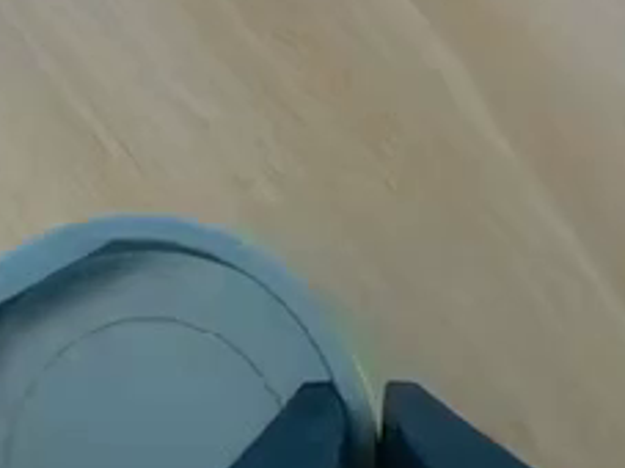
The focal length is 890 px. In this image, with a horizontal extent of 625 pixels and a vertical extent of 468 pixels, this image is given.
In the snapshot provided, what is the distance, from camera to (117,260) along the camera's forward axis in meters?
0.116

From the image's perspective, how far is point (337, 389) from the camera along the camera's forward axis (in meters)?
0.103

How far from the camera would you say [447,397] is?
0.463 ft

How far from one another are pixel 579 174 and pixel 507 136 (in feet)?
0.044

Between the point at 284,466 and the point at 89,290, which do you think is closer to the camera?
the point at 284,466

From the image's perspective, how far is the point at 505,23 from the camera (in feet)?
0.524

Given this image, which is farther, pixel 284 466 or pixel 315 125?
pixel 315 125

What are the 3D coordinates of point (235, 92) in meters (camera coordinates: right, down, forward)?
(-0.014, -0.025, 0.162)

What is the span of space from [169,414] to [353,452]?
26 millimetres

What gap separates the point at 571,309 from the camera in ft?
0.470

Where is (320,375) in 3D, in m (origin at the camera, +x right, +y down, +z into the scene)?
(0.001, 0.017, 0.107)

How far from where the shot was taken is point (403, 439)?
3.53 inches

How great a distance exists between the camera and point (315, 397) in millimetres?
99

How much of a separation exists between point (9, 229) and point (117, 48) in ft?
0.130

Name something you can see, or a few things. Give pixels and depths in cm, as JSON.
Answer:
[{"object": "grey-topped can", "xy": [106, 436], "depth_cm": 11.2}]

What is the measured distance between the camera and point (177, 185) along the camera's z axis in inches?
6.19

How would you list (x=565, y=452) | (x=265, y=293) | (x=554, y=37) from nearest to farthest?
(x=265, y=293)
(x=565, y=452)
(x=554, y=37)

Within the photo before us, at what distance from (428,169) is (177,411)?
6.5cm
